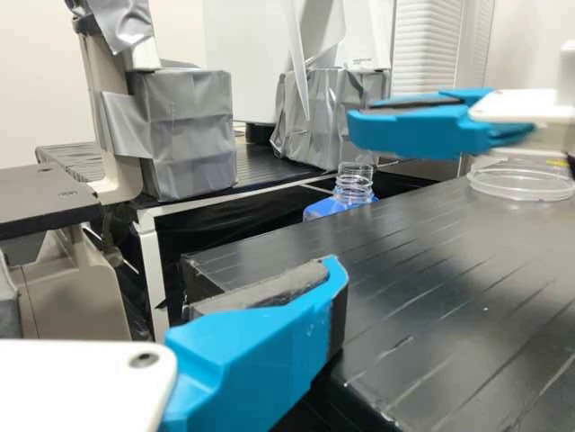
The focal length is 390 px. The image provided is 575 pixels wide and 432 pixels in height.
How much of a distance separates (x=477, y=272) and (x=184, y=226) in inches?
10.23

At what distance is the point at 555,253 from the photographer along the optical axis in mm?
236

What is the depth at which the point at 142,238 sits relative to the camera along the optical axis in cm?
34.6

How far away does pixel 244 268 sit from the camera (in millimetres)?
221

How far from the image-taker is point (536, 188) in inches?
14.08

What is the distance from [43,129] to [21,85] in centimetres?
9.6

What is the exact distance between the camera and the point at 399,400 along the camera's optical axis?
0.127 meters

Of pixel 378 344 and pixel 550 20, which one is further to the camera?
pixel 550 20

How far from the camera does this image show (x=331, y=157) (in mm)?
439

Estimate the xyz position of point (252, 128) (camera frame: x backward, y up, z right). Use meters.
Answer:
(-0.669, 0.151, -0.061)

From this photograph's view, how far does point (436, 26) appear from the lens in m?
0.512

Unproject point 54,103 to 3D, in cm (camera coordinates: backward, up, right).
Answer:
(-87.7, 24.9, -51.6)

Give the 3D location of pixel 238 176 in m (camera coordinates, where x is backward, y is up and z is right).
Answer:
(-0.433, 0.044, -0.054)

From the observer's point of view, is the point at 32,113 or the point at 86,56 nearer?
the point at 86,56

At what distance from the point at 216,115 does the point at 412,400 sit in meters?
0.293

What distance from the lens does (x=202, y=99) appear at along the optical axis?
34.6cm

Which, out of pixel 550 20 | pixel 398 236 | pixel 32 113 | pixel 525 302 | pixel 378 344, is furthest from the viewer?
pixel 32 113

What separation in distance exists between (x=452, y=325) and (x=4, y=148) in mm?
976

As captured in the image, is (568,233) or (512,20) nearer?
(568,233)

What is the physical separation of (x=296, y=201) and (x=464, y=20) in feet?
1.243

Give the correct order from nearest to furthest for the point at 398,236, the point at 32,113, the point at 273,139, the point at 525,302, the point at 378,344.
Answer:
the point at 378,344 < the point at 525,302 < the point at 398,236 < the point at 273,139 < the point at 32,113

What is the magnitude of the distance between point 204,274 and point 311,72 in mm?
293

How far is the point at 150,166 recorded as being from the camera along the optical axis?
13.23 inches
